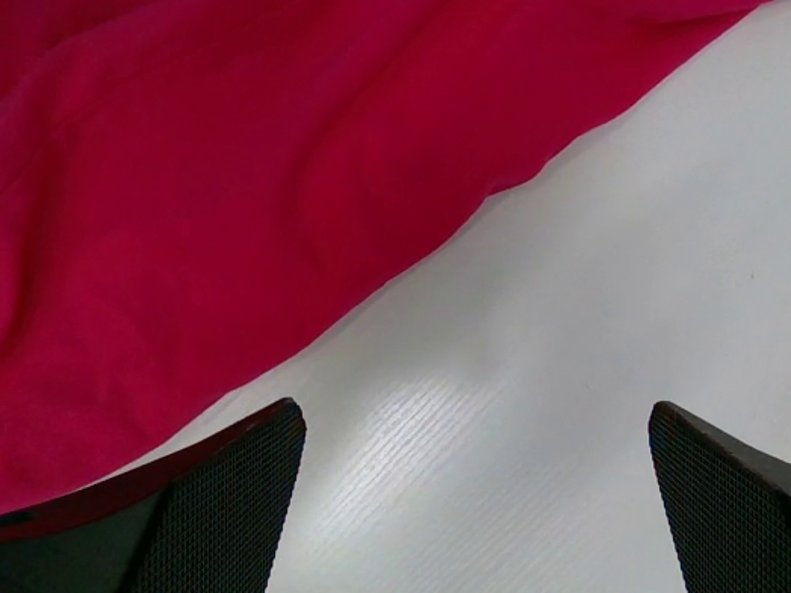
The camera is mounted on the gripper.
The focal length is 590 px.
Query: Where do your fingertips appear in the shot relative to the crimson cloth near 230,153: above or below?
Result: Below.
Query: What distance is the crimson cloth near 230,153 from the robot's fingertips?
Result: Approximately 13.2 cm.
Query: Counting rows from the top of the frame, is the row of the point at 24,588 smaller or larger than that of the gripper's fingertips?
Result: Larger.
